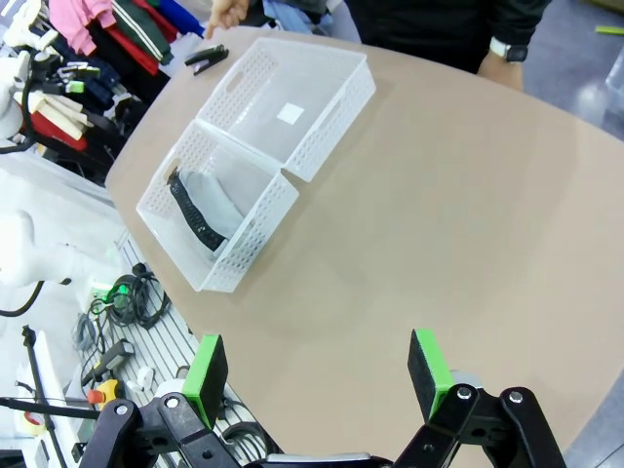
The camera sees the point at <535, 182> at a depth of thirty-seven centimetres.
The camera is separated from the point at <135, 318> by eighty-six centimetres.
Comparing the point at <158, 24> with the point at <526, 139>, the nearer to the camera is the point at <526, 139>.
